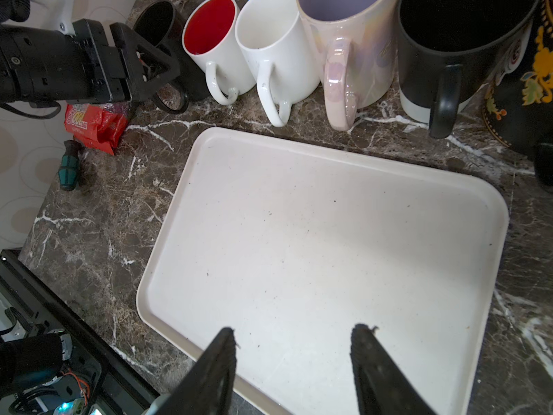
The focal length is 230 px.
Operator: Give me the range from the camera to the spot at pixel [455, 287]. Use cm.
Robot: 19.9 cm
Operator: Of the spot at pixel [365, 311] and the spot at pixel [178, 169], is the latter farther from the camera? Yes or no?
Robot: yes
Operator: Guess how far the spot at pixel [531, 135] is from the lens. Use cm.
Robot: 17.6 cm
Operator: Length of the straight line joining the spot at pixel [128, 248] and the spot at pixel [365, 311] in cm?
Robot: 36.4 cm
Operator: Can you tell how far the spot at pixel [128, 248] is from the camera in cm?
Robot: 38.9 cm
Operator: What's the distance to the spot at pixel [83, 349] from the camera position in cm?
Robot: 36.1 cm
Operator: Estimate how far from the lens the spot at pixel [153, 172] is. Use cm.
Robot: 40.2 cm
